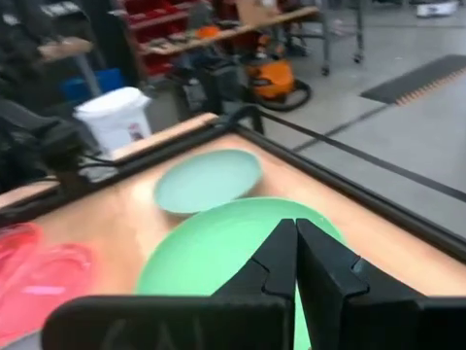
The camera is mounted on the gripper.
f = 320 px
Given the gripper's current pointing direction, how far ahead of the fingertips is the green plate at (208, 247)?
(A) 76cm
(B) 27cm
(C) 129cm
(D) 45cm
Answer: B
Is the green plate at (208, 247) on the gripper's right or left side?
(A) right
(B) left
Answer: B
